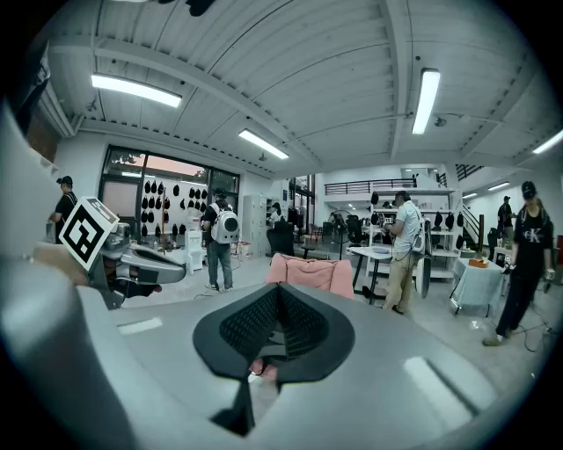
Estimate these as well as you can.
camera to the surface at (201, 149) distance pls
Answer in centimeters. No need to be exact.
292 cm
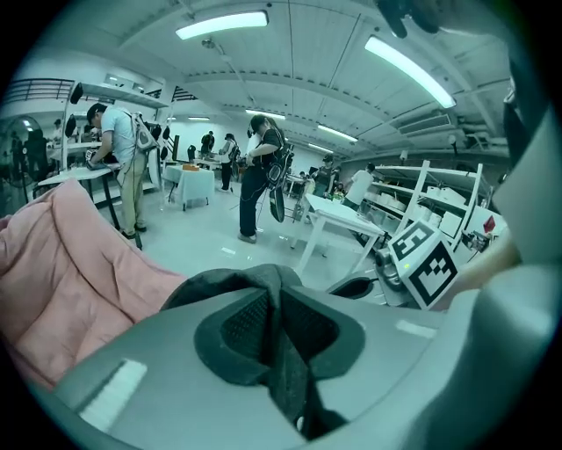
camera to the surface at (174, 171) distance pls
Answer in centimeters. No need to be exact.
191 cm
